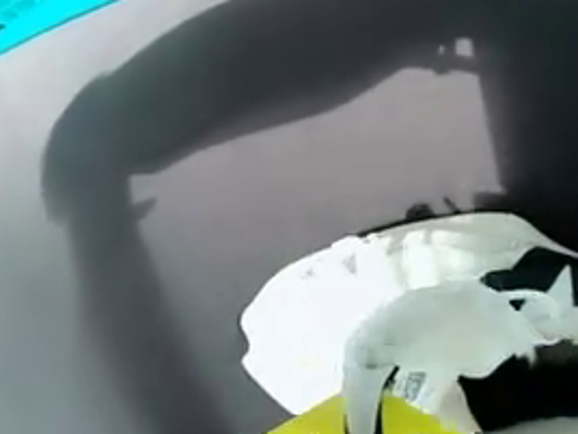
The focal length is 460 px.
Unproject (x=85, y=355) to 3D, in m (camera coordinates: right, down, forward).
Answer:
(-0.182, 0.117, 0.359)

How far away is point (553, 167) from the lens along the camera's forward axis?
19.6 cm

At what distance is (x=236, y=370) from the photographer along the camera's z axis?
28.2 cm

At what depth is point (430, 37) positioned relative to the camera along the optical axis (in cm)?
22.6

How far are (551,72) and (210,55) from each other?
0.214 metres

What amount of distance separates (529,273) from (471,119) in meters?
0.102

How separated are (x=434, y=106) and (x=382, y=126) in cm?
3.0

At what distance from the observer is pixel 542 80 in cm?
19.8

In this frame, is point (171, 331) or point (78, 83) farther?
point (78, 83)

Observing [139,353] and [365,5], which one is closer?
[365,5]

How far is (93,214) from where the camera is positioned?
0.349 meters

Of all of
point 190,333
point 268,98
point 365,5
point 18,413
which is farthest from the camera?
point 18,413

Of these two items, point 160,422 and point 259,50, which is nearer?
point 259,50

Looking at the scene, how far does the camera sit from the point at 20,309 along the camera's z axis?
415mm

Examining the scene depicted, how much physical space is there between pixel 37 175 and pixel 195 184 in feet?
0.690

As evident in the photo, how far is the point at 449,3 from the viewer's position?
22.1 cm

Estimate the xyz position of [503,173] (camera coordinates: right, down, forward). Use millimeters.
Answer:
(106, -22, 208)

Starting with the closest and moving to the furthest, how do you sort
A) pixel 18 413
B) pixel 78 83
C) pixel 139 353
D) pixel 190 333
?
1. pixel 190 333
2. pixel 139 353
3. pixel 78 83
4. pixel 18 413

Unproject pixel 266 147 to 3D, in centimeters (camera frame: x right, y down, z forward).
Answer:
(-1.4, -4.1, 27.2)

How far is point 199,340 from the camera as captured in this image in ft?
0.970

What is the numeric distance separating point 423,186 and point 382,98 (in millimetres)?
54

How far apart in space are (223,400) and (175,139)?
0.585 feet

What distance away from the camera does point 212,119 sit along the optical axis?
0.958ft
